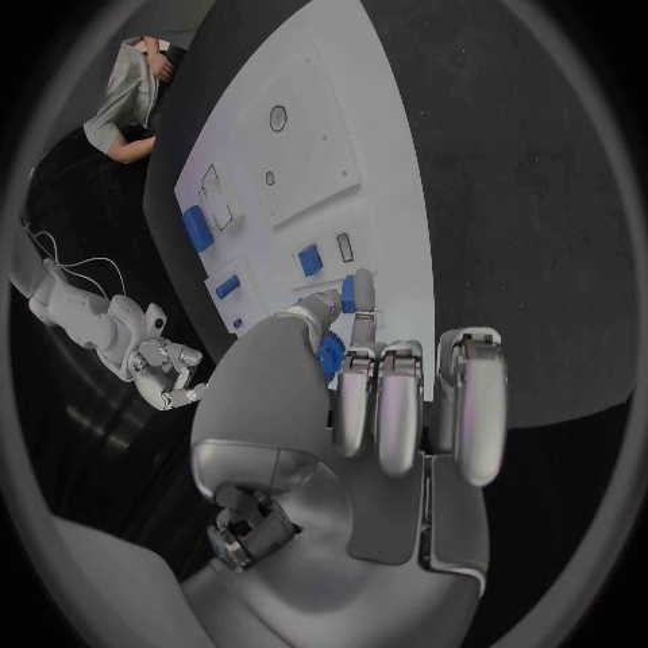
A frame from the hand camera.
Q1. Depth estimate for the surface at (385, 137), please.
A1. 11.5 centimeters

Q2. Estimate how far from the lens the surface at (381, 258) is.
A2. 16.8 centimeters

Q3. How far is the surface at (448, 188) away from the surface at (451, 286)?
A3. 7.4 centimeters

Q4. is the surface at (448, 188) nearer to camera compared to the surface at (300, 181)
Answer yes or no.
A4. yes

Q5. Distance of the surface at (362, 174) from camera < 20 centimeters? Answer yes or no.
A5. yes

